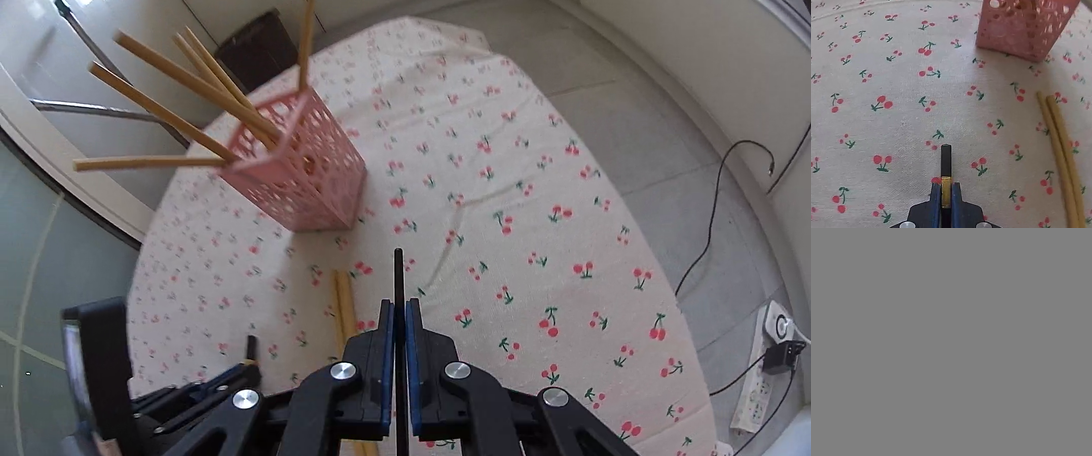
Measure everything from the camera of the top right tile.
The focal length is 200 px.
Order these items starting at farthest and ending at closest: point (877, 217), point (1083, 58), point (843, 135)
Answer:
point (1083, 58) > point (843, 135) > point (877, 217)

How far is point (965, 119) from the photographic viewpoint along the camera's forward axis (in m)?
0.144

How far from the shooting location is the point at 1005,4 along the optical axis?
13.0 centimetres

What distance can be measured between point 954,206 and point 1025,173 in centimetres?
6.5

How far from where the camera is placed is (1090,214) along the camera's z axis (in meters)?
0.117

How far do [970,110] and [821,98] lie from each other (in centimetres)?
12.6

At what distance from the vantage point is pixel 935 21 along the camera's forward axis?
190mm

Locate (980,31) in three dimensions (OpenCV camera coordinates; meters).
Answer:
(0.025, -0.073, 0.162)

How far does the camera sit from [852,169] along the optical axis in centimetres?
12.1

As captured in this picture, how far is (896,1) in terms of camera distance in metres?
0.206

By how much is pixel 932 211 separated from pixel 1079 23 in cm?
31.1

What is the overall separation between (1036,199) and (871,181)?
4.58 inches

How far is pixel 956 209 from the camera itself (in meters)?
0.087

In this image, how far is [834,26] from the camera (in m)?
0.184

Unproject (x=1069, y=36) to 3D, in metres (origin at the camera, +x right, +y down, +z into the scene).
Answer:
(0.150, -0.105, 0.208)

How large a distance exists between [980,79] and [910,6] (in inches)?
4.91

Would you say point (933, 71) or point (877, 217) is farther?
point (933, 71)

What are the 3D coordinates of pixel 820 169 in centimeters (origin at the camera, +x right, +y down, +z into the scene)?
(-9.7, 3.8, 11.8)

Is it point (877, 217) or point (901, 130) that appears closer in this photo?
point (877, 217)

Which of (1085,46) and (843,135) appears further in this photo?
(1085,46)

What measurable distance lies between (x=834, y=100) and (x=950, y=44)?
4.45 inches

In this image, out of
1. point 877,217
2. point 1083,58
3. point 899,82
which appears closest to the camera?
point 877,217

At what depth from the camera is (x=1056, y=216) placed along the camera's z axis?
117 mm
